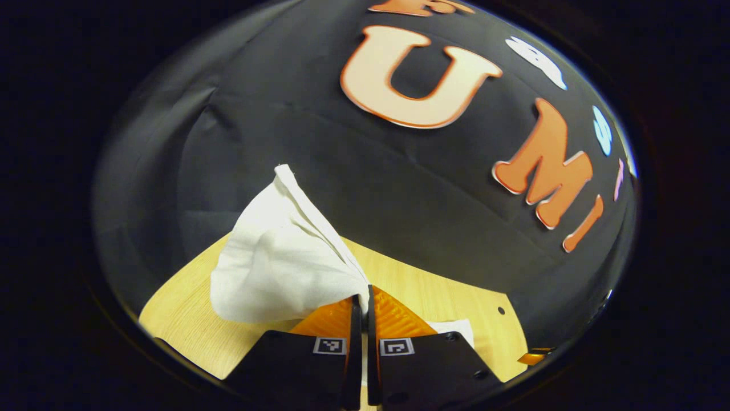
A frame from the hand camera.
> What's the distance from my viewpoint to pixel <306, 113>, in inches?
13.5 in.
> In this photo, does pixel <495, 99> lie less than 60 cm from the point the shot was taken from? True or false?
True.
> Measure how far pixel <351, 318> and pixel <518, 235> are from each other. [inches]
22.8 in.
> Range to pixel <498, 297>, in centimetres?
54.8 cm.
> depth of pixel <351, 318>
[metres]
0.085 m.
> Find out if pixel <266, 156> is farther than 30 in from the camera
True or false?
False.
